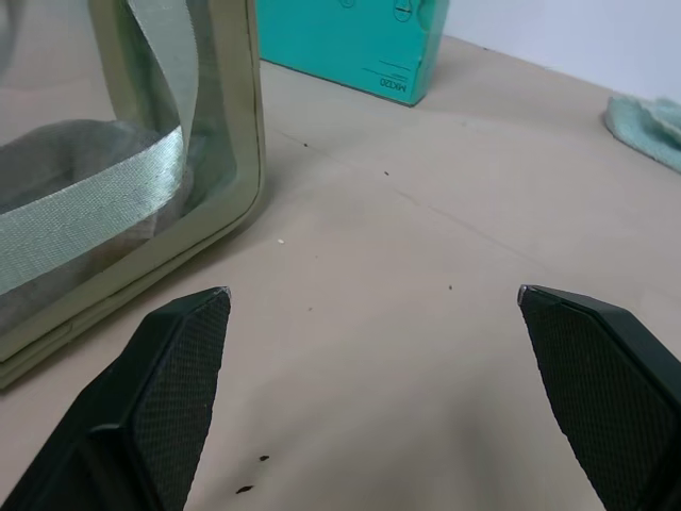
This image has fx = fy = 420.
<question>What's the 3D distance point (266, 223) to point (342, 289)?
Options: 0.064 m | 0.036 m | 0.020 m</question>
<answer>0.064 m</answer>
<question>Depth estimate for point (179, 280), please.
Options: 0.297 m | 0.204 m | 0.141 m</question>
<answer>0.204 m</answer>
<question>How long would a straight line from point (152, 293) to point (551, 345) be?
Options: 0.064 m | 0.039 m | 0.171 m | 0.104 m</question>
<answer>0.171 m</answer>
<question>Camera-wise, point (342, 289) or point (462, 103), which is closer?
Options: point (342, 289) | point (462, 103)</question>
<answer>point (342, 289)</answer>
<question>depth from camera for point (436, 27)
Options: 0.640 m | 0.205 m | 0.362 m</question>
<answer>0.362 m</answer>
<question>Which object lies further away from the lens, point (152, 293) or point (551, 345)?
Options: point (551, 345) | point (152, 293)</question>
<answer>point (152, 293)</answer>
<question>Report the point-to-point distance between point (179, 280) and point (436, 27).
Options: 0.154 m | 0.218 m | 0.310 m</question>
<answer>0.310 m</answer>
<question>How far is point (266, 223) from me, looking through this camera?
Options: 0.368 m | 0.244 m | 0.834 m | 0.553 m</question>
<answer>0.244 m</answer>
